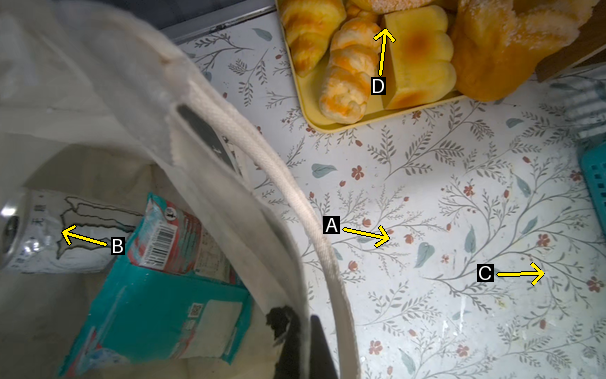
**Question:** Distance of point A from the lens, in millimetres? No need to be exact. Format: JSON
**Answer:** {"estimate_mm": 296}

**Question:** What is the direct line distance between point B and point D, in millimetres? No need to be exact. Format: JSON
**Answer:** {"estimate_mm": 346}

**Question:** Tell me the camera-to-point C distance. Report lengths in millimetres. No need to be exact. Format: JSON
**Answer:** {"estimate_mm": 288}

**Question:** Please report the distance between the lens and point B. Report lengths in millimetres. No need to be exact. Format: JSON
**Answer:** {"estimate_mm": 161}

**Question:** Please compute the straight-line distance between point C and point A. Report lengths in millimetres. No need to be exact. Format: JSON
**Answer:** {"estimate_mm": 195}

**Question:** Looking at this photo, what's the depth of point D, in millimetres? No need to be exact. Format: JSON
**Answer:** {"estimate_mm": 275}

